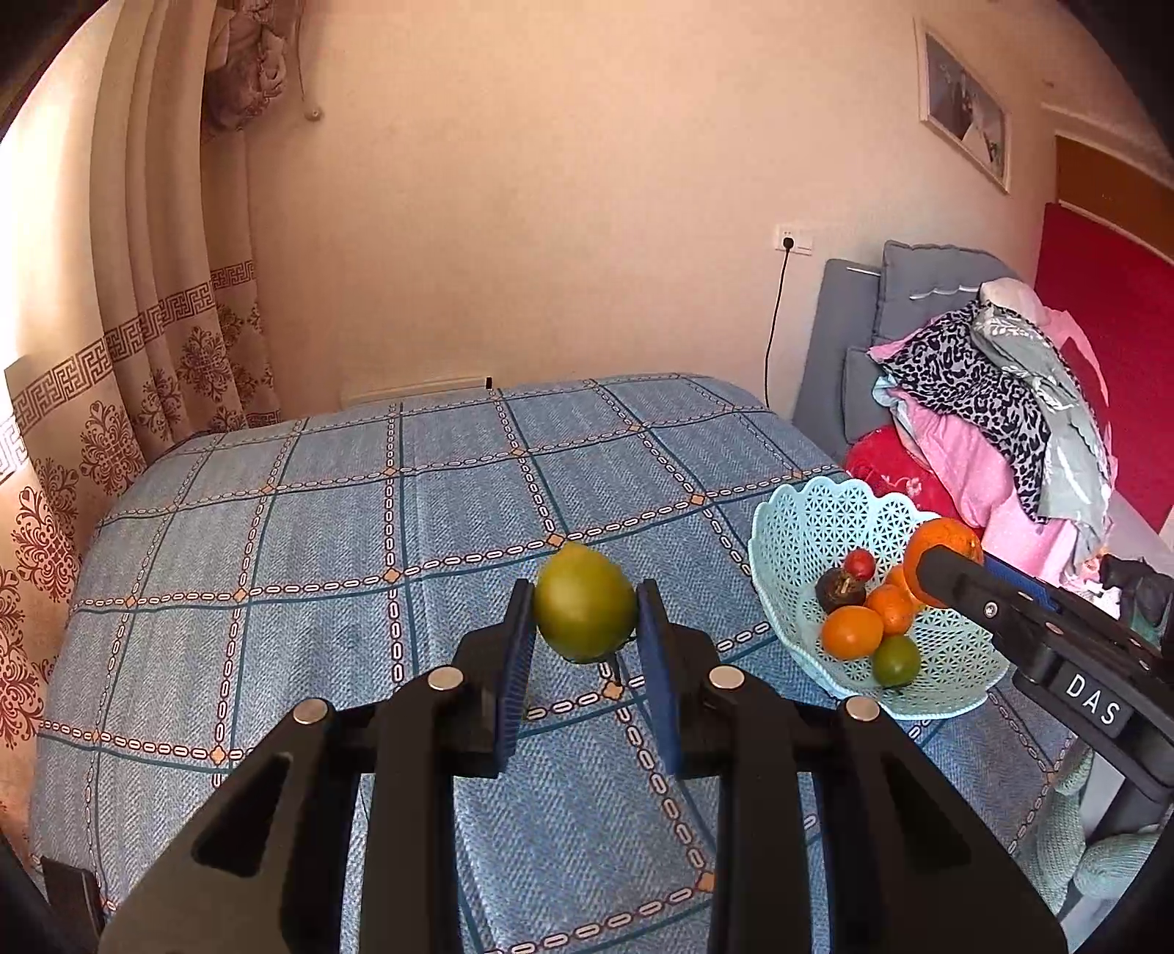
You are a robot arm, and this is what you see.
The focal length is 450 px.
**Question:** From the camera's view, which side of the orange at (853, 630) should you push, right or left, to slide it away from the green tomato at (585, 601)?
**Answer:** Left

**Question:** Suppose the orange at (853, 630) gets bumped rightward in the photo. Does that move it toward the centre?
**Answer:** No

**Question:** If a depth map placed the orange at (853, 630) at the distance where the green tomato at (585, 601) really is, would the mapped distance for the orange at (853, 630) be too low or too high?
**Answer:** Too low

**Question:** Moving the pale blue lattice basket at (805, 531) away from the photo's centre by pushing: which side is the pusher on, left or right?
**Answer:** Left

